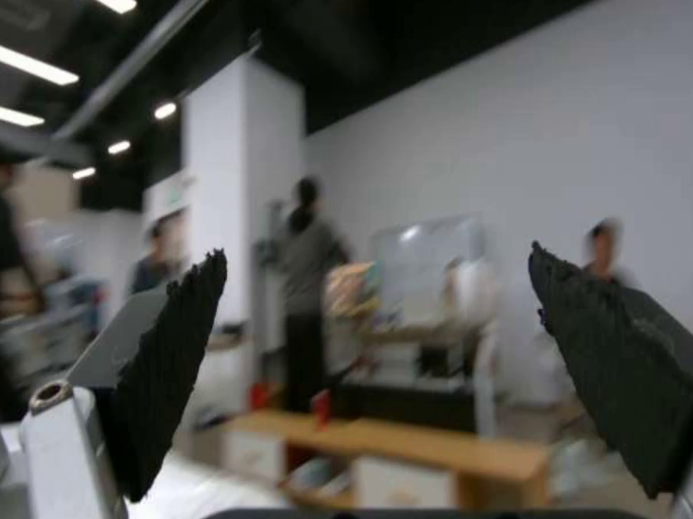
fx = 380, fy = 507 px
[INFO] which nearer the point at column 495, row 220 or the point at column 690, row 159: the point at column 690, row 159
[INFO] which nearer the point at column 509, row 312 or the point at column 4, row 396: the point at column 4, row 396
